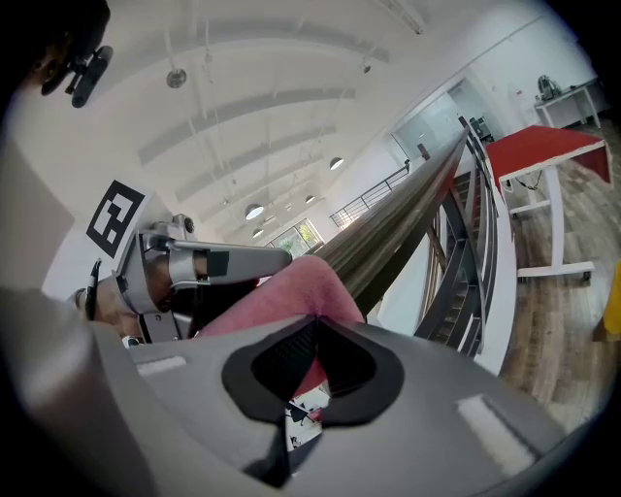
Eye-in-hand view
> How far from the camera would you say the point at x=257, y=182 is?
3.95 m.
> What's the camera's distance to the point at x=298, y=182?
5.32 m.
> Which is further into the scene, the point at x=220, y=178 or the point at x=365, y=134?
The point at x=365, y=134.
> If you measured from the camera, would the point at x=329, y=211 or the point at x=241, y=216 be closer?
The point at x=241, y=216.
